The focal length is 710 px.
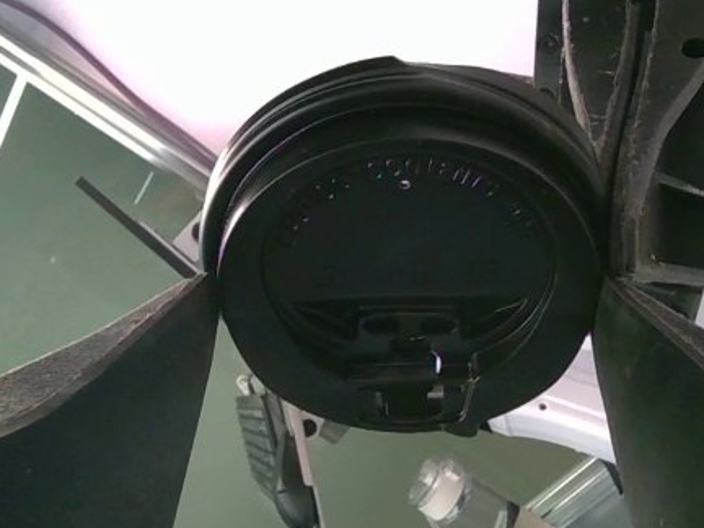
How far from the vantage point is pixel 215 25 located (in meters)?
0.723

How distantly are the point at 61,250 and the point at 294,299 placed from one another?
42.14 inches

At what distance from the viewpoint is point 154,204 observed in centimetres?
84.8

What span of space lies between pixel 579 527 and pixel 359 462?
0.290 meters

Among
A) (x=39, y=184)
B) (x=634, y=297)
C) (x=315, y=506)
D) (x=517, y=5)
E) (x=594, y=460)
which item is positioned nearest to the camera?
(x=634, y=297)

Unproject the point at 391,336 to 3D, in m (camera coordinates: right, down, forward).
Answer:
(0.009, 0.015, 0.151)

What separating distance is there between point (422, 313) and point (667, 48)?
10.0 cm

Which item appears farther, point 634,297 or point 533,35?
point 533,35

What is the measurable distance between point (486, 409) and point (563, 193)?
0.054 metres

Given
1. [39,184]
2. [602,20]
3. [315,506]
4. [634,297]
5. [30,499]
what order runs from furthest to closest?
[39,184], [315,506], [602,20], [634,297], [30,499]

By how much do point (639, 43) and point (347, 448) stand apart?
82.6 cm

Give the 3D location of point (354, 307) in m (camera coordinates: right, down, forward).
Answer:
(0.001, 0.009, 0.150)

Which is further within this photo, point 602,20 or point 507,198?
point 602,20

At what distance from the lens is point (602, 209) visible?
5.41 inches

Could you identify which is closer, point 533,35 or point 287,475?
point 533,35

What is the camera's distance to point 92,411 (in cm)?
9.5

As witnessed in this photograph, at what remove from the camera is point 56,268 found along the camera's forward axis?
1.135 m

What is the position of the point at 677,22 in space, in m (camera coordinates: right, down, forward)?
(0.088, -0.066, 0.179)

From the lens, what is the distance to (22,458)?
7.8 centimetres

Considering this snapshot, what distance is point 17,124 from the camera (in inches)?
41.80

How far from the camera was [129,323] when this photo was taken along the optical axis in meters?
0.119

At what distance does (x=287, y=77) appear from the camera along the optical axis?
734 millimetres

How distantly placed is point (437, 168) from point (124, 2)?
0.707 meters
